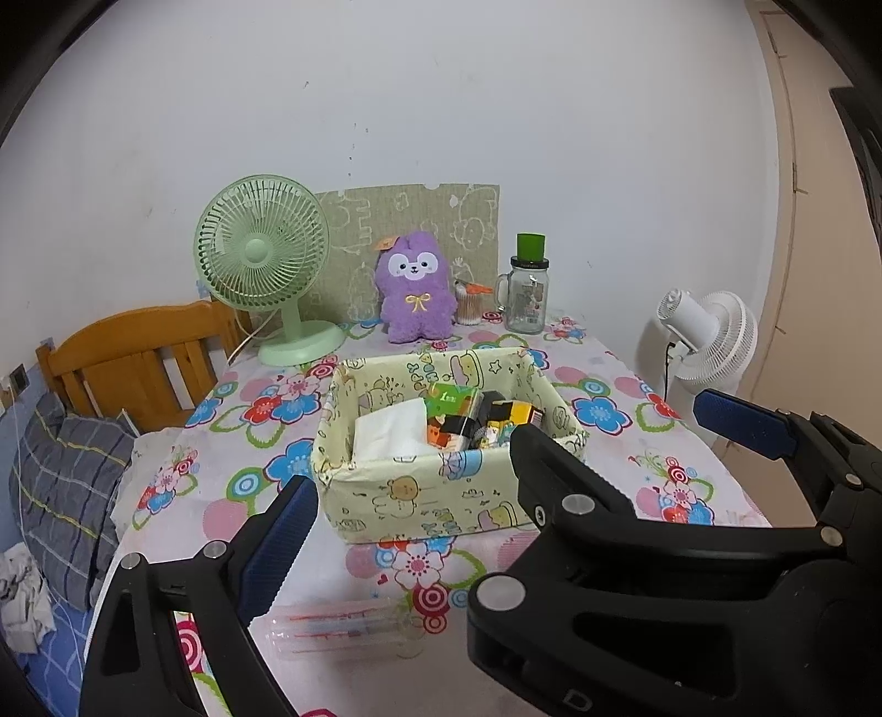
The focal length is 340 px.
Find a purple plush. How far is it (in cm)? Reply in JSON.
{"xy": [412, 269], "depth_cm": 58.5}
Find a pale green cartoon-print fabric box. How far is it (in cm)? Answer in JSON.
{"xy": [445, 494], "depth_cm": 22.8}
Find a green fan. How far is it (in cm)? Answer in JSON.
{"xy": [262, 245], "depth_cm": 39.6}
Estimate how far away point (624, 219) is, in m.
0.670
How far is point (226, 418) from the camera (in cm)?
41.4
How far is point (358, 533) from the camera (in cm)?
24.2
